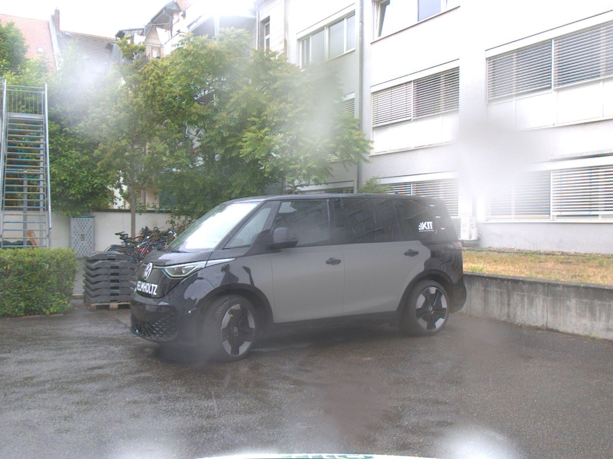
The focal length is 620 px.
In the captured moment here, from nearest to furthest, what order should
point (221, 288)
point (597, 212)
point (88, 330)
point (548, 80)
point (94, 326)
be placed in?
1. point (221, 288)
2. point (88, 330)
3. point (94, 326)
4. point (597, 212)
5. point (548, 80)

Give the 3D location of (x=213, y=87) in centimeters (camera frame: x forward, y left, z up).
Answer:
(1935, 294, 426)

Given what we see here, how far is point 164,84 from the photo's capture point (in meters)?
18.4

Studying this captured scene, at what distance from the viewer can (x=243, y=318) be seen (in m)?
7.20

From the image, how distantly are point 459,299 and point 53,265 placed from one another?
6483 millimetres

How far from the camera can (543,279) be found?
8970 mm

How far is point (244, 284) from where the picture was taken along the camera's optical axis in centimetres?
702

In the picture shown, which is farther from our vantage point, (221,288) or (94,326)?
(94,326)

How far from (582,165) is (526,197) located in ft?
15.2

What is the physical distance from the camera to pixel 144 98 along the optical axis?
19244 mm

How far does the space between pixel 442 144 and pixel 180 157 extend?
311 inches

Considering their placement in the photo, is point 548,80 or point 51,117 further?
point 51,117

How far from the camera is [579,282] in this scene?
8543mm

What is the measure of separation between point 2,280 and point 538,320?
824cm

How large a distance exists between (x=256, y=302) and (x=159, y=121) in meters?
13.9

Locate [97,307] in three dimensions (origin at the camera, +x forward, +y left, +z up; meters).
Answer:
(10.94, 3.72, -1.32)

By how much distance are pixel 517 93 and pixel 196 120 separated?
31.1 ft

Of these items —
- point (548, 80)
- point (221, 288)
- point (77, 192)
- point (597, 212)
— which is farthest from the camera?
point (77, 192)

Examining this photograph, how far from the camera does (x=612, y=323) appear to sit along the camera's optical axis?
316 inches

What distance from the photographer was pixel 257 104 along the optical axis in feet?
62.9

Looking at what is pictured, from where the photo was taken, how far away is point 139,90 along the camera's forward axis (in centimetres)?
1880

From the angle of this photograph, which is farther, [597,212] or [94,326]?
[597,212]

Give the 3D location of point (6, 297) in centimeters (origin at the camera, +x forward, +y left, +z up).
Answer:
(972, 476, -103)
